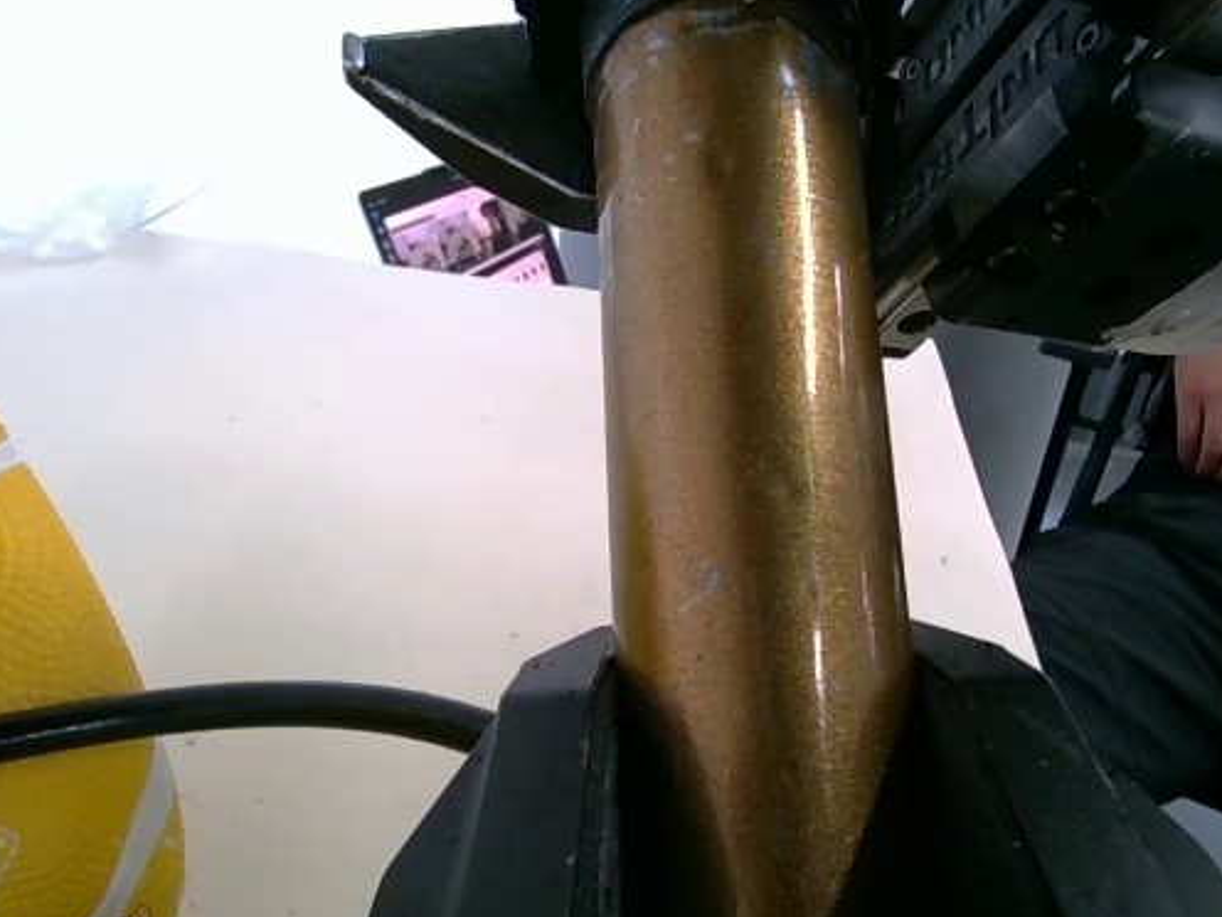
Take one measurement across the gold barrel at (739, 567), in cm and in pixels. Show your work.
Real span ≈ 2.5 cm
Edge pixels: (614, 573), (899, 560)
Span in the image = √((899 - 614)² + (573 - 560)²) = 285 px
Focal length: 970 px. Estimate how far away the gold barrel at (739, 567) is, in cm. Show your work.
Distance = focal length × real span / span in the image = 970 × 2.5 / 285 = 8.5 cm
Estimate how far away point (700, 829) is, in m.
0.074
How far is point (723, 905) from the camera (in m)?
0.072
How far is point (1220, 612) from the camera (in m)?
0.709
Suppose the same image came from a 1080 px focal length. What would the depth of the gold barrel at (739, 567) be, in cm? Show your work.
Distance = focal length × real span / span in the image = 1080 × 2.5 / 285 = 9.5 cm
